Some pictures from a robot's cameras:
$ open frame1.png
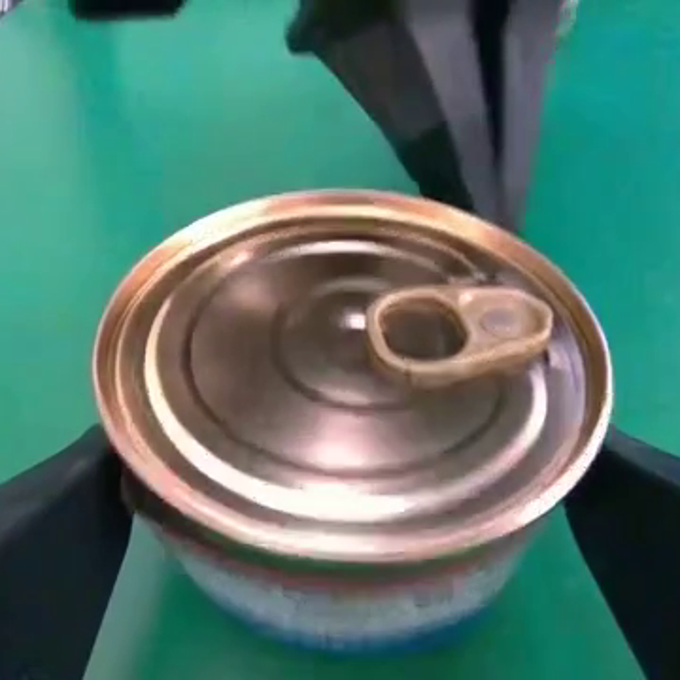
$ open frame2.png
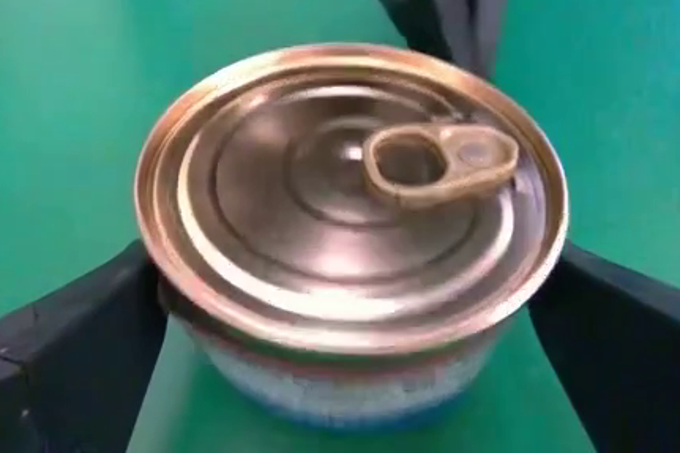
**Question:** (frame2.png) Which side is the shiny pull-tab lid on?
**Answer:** Right.

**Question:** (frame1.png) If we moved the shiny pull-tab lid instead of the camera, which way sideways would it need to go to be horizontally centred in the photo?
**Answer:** Left.

